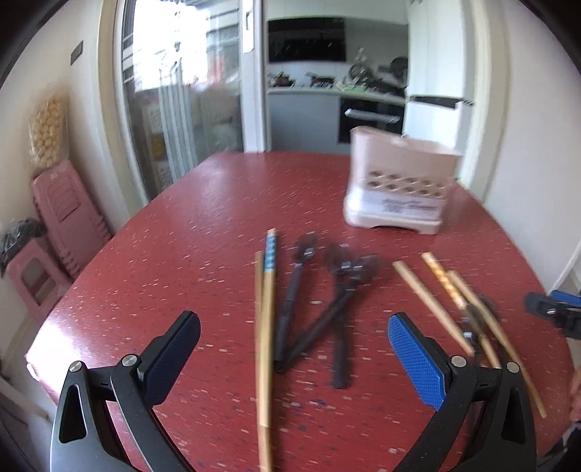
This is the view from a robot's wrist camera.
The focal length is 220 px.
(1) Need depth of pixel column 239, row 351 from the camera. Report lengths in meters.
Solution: Roughly 0.183m from the viewpoint.
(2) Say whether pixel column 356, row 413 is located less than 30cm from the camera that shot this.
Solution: Yep.
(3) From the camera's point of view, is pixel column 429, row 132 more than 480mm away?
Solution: Yep.
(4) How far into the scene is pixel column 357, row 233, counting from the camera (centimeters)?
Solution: That's 31.7cm.
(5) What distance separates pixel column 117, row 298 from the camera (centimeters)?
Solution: 22.0cm from the camera.
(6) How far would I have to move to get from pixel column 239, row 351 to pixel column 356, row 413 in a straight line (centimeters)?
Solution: My estimate is 11.4cm.
